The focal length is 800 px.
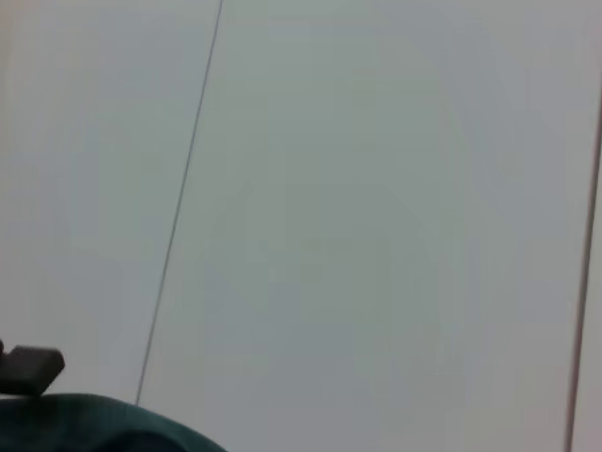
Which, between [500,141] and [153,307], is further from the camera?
[153,307]

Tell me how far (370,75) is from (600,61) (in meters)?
0.18

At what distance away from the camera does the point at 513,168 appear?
0.54m

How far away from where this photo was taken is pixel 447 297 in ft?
1.78

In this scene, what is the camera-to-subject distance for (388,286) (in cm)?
57.4

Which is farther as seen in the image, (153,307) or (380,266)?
(153,307)

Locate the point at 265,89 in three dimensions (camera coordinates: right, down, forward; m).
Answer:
(-0.032, -0.121, 0.710)

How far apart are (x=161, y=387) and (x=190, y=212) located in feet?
0.52

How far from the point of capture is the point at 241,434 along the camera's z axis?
625 millimetres

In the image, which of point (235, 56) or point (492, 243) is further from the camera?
point (235, 56)

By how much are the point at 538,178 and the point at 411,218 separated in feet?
0.31

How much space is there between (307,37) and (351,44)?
52 mm

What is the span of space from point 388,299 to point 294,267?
0.309 feet

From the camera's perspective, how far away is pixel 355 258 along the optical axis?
1.966 ft

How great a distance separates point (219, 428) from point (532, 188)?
306 mm

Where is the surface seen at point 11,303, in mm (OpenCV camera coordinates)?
(-314, 84, 869)

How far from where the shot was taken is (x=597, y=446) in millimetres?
461

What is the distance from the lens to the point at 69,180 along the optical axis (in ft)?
2.83

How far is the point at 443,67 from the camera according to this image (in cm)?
59.3

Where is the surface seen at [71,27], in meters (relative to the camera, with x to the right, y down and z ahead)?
(-0.272, -0.235, 0.946)

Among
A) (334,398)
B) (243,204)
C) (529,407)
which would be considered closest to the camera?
(529,407)

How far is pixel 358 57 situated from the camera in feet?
2.13

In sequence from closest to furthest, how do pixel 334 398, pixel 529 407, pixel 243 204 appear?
pixel 529 407, pixel 334 398, pixel 243 204
